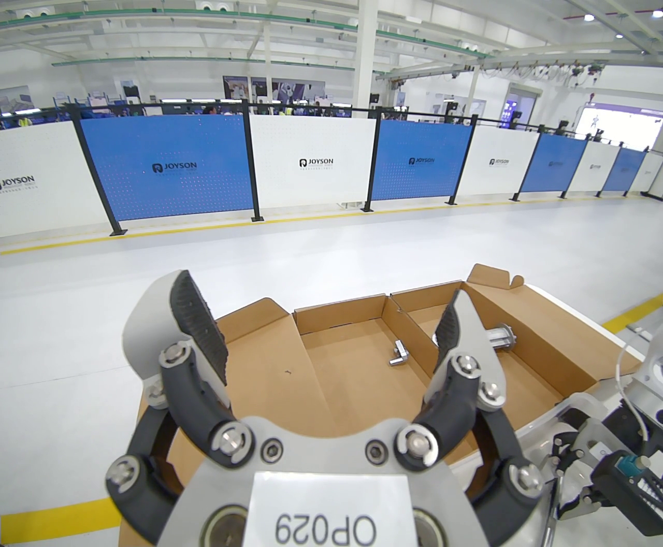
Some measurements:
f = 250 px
Query: What is the distance between the camera and pixel x=92, y=121?
Result: Estimated at 6.5 ft.
Query: Compute the depth of pixel x=239, y=66 in camera coordinates.
Result: 11.6 ft.
Query: Work out how far pixel x=387, y=175 is from pixel x=92, y=121.
Result: 10.1 ft
Query: How far does pixel x=532, y=106 lie from the point of view of this shot?
Result: Roughly 14.8 ft.
Query: Estimate how far pixel x=532, y=106 lies from pixel x=239, y=66 in the physical scene.
Result: Estimated: 18.0 ft.
Query: Quick check: how far is pixel x=243, y=263 from pixel x=273, y=310?
Result: approx 5.6 ft
Query: how much behind pixel x=273, y=310 is pixel x=243, y=263
Result: Pixel x=243, y=263 is farther by 5.2 ft.
